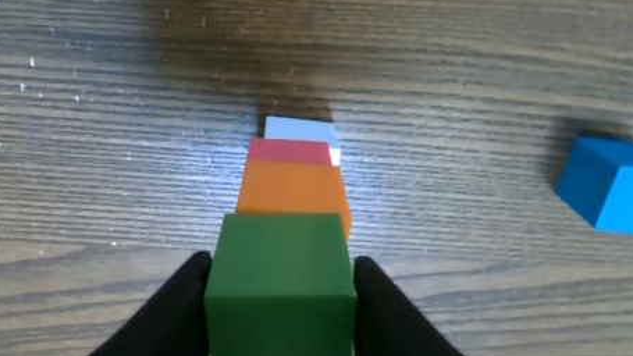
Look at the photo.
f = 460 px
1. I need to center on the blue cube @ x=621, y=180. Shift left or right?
right
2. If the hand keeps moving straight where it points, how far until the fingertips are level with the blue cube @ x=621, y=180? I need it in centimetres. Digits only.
5.8
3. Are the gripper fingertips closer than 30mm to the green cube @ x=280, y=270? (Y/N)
Y
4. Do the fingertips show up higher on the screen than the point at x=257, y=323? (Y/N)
Y
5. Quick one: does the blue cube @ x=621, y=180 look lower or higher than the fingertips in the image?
higher
